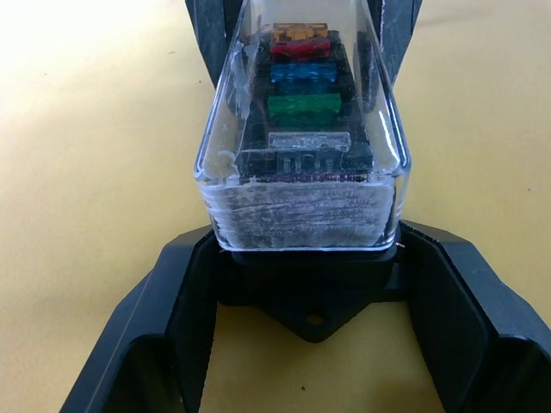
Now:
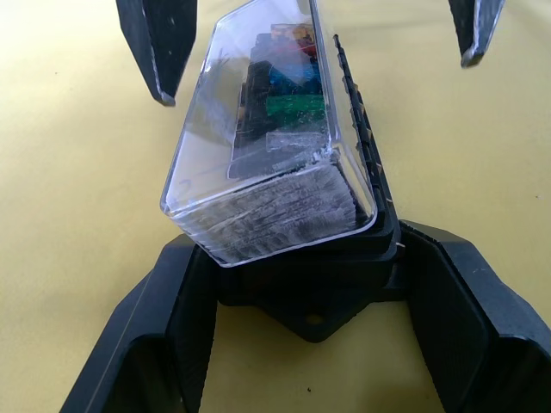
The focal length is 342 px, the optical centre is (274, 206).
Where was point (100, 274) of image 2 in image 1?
[93, 276]
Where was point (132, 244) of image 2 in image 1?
[124, 246]
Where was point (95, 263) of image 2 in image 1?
[87, 266]
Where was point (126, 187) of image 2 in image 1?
[118, 188]
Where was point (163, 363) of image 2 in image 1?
on the gripper
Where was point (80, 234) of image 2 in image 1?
[72, 237]
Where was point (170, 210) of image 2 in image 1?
moved
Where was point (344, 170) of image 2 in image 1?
moved
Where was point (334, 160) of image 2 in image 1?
moved
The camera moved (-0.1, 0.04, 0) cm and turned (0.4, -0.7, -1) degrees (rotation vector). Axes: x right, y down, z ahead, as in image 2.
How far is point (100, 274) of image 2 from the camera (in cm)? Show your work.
In image 1: (93, 276)
Lens distortion: small
Corrected for the turn = (93, 276) rotated by (-0.4, 0.7, 1) degrees = (97, 275)
Parallax in x = 97 - 100 = -3 px, too small to triangulate
Depth ≈ 10.9 cm
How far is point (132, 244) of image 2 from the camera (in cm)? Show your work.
In image 1: (124, 246)
Lens distortion: small
Corrected for the turn = (124, 246) rotated by (-0.4, 0.7, 1) degrees = (128, 246)
Parallax in x = 128 - 132 = -4 px, too small to triangulate
Depth ≈ 11.5 cm
